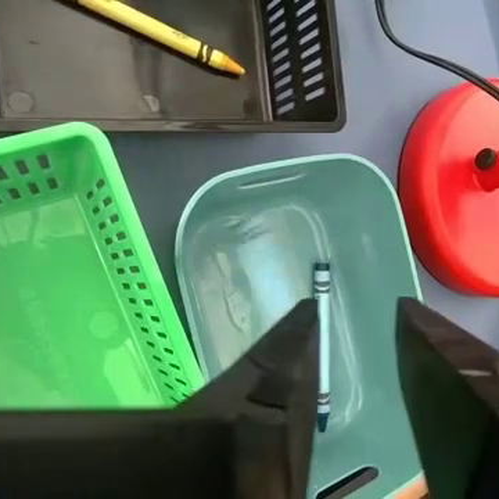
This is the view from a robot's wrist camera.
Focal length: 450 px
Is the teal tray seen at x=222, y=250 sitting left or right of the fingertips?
Left
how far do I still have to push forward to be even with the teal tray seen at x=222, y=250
119 millimeters
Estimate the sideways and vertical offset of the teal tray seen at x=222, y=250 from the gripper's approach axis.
Left by 58 millimeters, down by 27 millimeters
